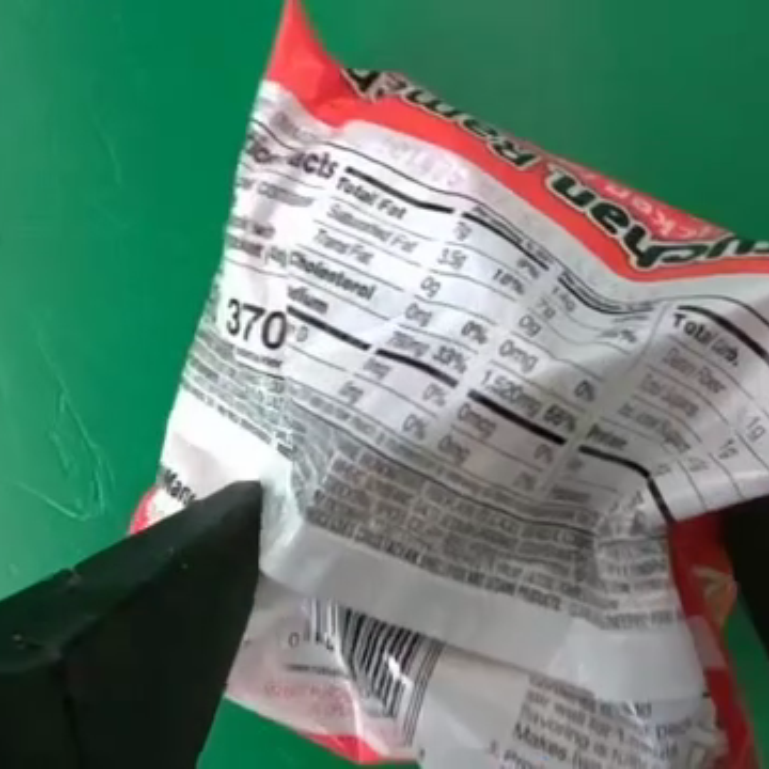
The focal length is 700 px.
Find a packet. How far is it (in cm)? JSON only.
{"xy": [518, 370], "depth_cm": 8.7}
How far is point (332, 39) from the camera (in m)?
0.14
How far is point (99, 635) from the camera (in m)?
0.06
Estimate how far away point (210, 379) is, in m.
0.10
